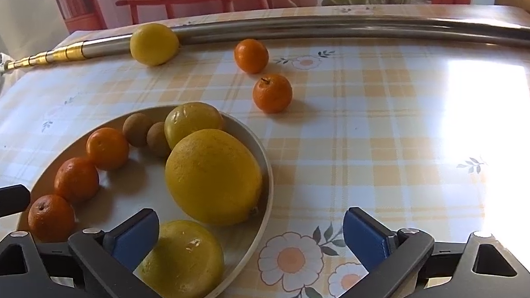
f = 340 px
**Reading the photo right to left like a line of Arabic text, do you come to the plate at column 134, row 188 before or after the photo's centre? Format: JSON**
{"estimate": "after"}

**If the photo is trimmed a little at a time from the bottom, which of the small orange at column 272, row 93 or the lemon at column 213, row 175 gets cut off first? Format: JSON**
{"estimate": "the lemon"}

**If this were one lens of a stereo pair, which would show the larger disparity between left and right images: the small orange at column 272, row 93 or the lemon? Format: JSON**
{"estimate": "the lemon"}

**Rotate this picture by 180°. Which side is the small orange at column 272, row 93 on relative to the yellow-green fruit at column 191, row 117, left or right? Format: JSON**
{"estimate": "left"}

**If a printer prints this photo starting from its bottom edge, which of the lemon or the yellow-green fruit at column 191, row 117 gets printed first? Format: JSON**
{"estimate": "the lemon"}

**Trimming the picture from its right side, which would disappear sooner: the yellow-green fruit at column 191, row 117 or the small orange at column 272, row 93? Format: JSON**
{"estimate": "the small orange"}

